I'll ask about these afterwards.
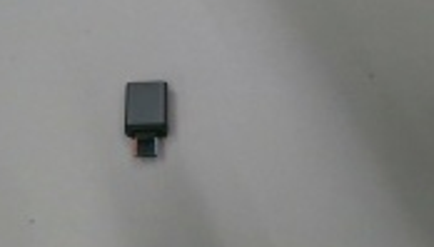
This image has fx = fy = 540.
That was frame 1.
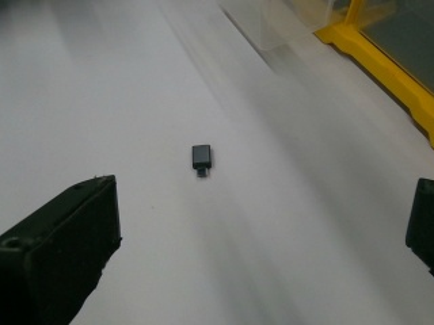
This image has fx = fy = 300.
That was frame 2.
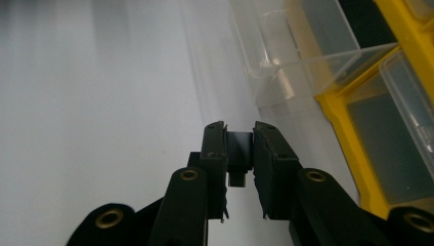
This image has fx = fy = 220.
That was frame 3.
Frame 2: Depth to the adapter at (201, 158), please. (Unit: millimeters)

230 mm

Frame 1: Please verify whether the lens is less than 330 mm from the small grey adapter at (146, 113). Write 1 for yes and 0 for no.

1

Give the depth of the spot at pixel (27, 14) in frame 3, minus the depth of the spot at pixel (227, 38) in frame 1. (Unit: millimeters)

76 mm

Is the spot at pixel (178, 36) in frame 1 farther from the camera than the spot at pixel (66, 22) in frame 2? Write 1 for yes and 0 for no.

0

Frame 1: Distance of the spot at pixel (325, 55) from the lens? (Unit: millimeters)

198 mm

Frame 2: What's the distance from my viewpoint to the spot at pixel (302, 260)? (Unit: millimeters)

194 mm

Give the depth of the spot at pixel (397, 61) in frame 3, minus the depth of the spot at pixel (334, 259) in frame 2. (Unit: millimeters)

-43 mm

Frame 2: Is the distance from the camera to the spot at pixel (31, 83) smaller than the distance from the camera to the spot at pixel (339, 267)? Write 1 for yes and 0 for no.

0

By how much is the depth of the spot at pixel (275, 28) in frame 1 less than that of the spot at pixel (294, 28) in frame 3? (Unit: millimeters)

65 mm

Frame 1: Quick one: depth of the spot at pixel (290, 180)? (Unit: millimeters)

180 mm

